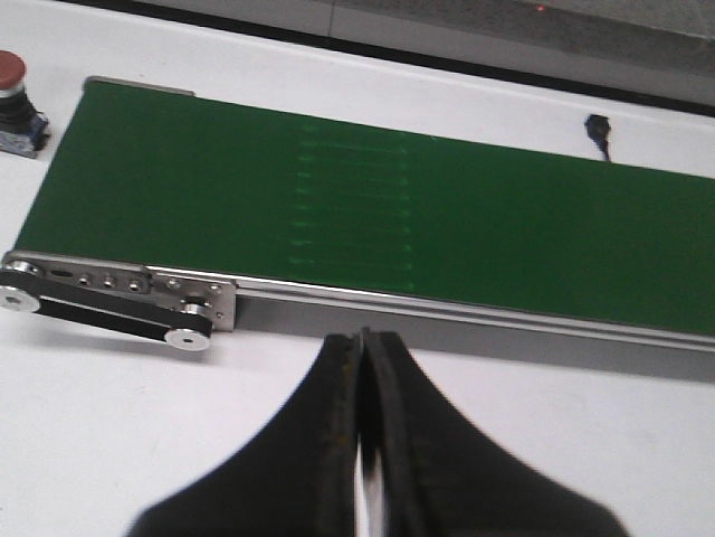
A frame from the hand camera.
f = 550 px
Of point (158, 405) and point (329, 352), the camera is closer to point (329, 352).
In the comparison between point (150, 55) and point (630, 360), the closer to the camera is point (630, 360).
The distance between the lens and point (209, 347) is 37.7 centimeters.
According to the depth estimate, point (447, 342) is 41.1 centimeters from the camera.
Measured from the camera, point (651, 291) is 38.0 centimeters away.
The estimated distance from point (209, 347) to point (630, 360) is 31.9 centimeters.
